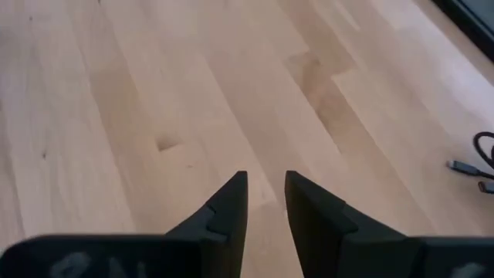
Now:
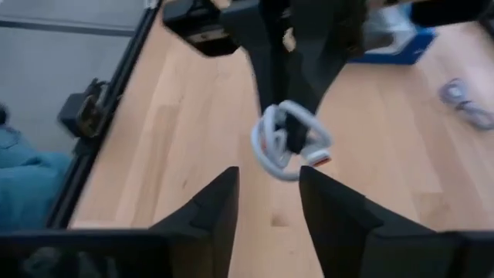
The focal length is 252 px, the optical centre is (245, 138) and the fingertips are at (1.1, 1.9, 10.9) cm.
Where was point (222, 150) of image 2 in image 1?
[69, 97]
